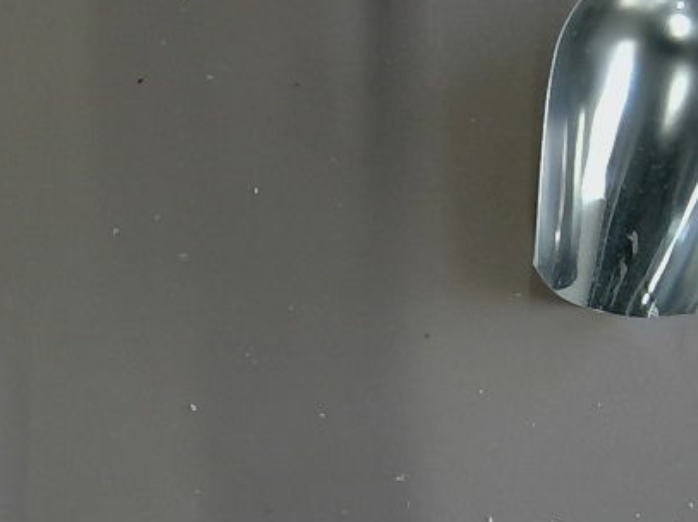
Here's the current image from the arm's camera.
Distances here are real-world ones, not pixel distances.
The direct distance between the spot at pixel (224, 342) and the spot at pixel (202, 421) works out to 3.7 cm.
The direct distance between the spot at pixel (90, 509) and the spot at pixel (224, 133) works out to 18.0 cm.
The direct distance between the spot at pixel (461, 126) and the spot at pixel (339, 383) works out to 12.7 cm.
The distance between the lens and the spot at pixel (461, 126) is 34.7 cm.
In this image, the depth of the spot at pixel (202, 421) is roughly 36.6 cm.
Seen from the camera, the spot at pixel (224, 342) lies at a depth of 36.4 cm.
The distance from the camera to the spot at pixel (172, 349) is 36.7 cm.
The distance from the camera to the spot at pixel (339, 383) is 35.7 cm.
